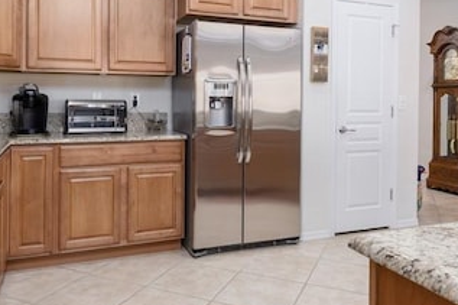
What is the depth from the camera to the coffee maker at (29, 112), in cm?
317.0
